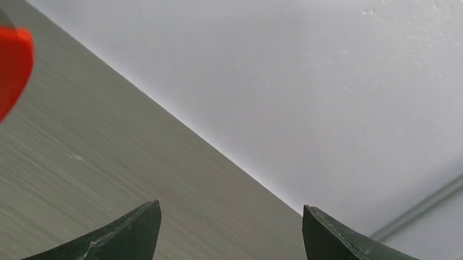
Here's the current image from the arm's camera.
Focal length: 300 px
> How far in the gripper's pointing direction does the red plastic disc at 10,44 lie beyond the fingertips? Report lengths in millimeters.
23
